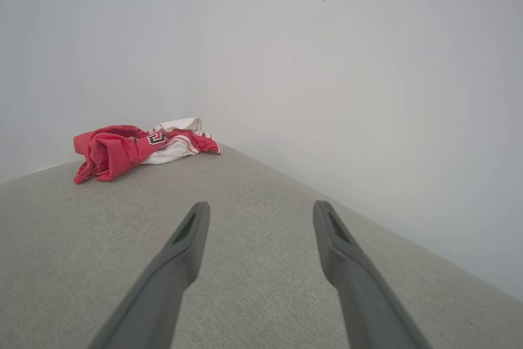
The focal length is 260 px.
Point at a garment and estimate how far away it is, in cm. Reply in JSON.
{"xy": [116, 148], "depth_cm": 43.8}
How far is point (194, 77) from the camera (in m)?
0.846
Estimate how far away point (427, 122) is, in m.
0.465
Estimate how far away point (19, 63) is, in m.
0.653
